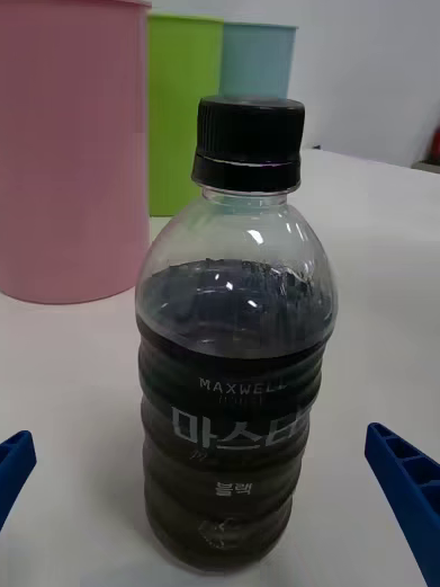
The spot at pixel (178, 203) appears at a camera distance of 58.3 centimeters.
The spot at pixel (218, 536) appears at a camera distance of 17.0 centimeters.
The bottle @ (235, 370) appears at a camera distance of 13.0 centimeters.
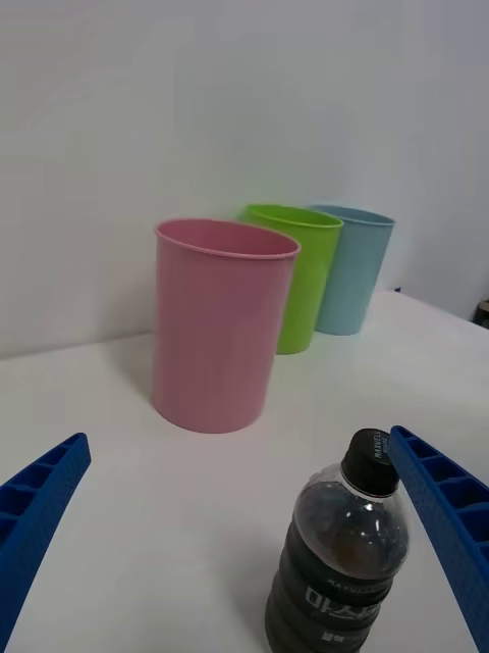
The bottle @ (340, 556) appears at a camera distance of 21.8 centimeters.
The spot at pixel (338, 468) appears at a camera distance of 24.0 centimeters.
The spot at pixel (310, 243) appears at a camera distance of 60.4 centimeters.
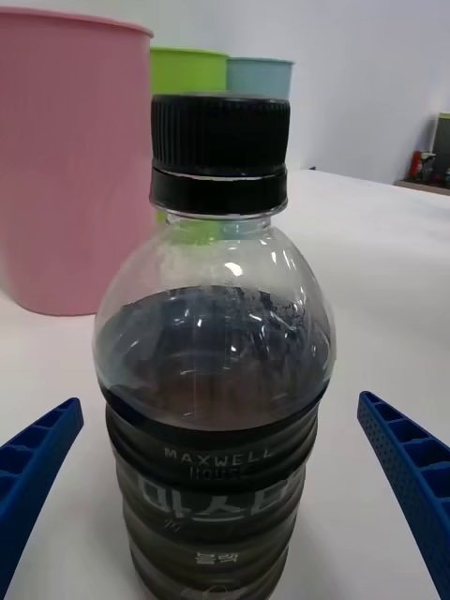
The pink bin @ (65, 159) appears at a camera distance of 27.1 centimeters.
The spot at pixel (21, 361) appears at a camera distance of 28.1 centimeters.
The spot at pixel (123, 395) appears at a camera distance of 9.0 centimeters.
